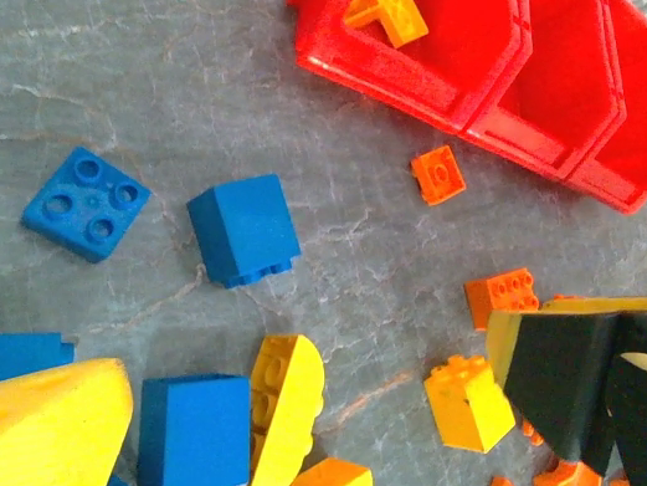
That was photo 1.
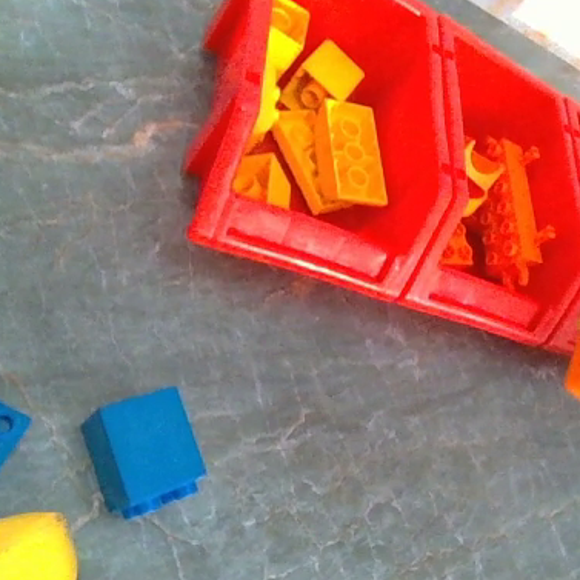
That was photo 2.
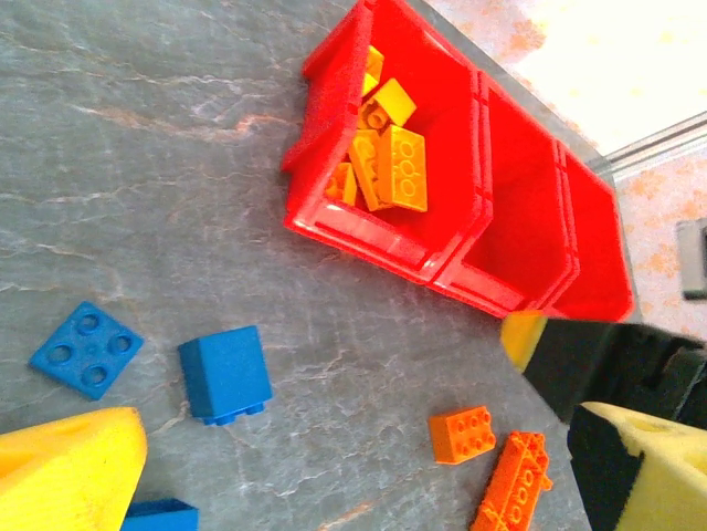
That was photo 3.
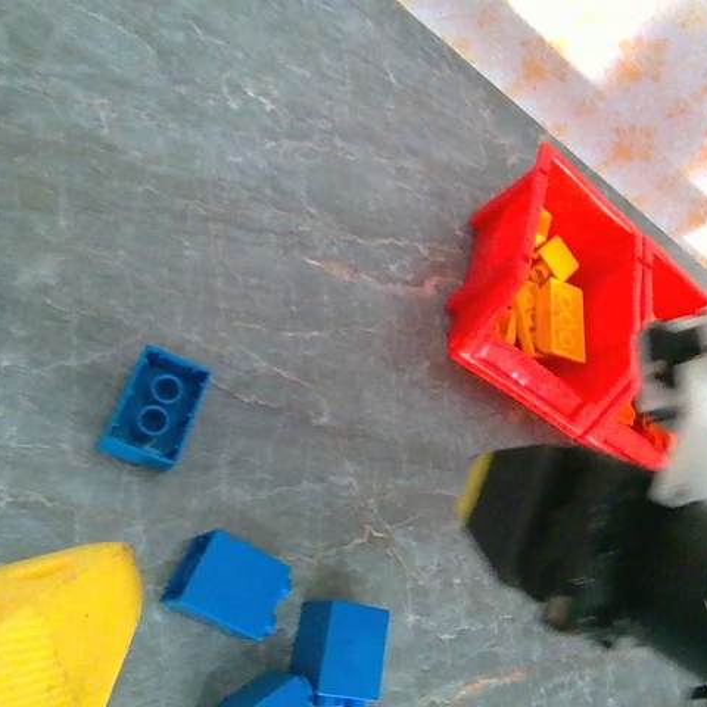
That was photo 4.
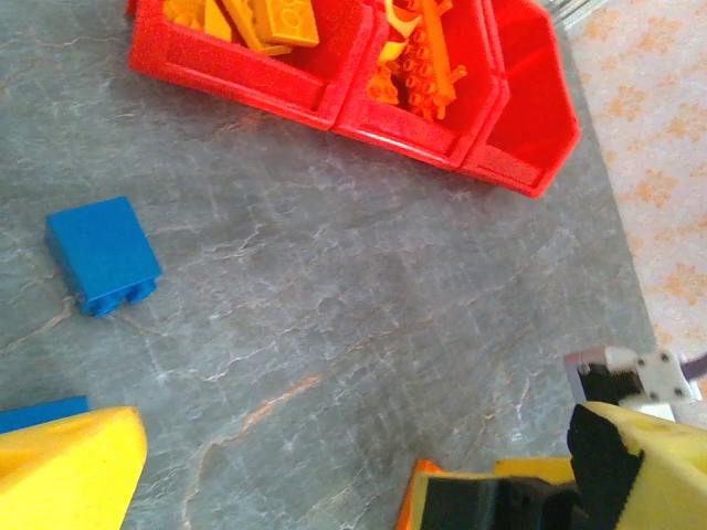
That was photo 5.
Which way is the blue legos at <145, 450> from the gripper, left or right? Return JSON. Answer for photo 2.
{"estimate": "left"}
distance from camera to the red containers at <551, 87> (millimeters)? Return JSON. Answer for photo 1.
{"estimate_mm": 400}
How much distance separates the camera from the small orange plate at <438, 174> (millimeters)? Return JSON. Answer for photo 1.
{"estimate_mm": 326}
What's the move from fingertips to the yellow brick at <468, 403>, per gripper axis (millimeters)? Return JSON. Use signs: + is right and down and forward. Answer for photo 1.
{"right_mm": 56, "down_mm": 142, "forward_mm": 121}
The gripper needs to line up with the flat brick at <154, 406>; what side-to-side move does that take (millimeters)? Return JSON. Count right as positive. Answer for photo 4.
{"right_mm": -117}
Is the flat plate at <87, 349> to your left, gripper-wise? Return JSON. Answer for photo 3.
{"estimate": true}
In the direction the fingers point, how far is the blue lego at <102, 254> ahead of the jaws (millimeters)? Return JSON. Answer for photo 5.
{"estimate_mm": 93}
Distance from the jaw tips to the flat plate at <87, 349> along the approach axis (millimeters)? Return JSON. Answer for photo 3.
{"estimate_mm": 80}
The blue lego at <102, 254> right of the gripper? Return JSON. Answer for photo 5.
{"estimate": false}
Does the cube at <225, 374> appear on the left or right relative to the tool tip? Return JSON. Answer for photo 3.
{"estimate": "left"}
